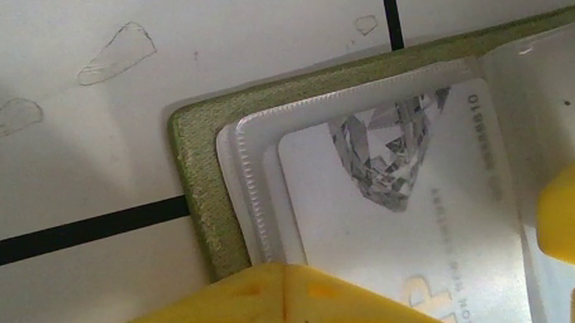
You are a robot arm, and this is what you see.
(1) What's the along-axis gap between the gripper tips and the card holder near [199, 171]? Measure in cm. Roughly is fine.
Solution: Roughly 1 centimetre.
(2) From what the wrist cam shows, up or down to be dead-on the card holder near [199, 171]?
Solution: Up.
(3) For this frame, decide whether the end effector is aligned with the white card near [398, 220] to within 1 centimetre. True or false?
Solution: False.
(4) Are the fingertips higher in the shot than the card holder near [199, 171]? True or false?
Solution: False.
